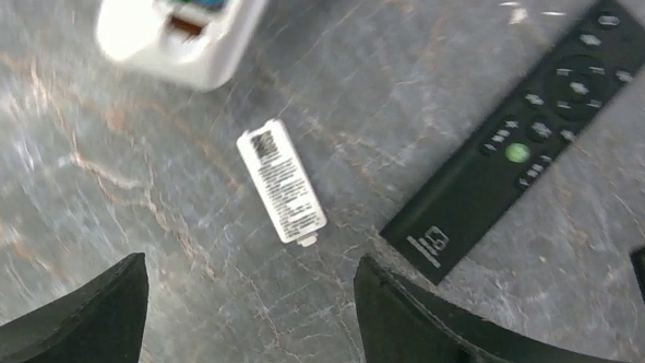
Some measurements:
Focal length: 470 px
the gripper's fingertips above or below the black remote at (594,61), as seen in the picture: below
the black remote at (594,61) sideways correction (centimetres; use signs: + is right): +16
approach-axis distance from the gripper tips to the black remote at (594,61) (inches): 4
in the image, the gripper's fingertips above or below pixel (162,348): above
